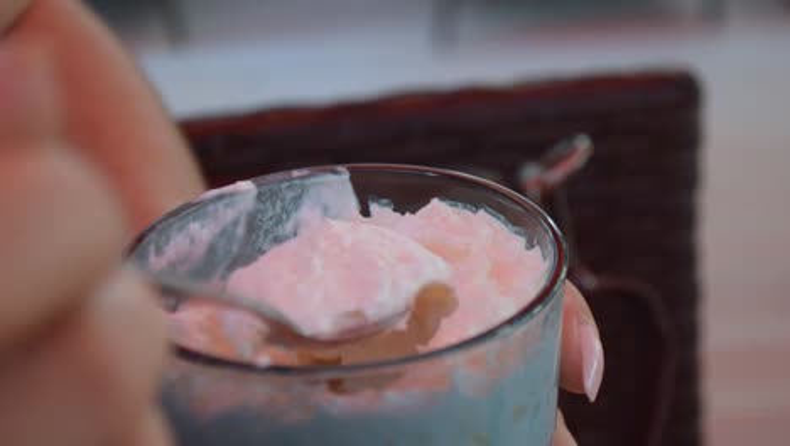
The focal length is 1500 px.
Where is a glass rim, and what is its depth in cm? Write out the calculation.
Position in the image: (429, 355)
Opposite edges: (173, 345), (564, 247)
Apparent size = sqrt((564 - 173)^2 + (345 - 247)^2) = 403 px
True size ≈ 6.9 cm
Distance from the camera = focal length * true size / apparent size = 1500 * 6.9 / 403 = 25.7 cm
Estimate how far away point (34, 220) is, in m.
0.183
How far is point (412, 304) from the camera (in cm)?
26.3
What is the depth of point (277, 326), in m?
0.252
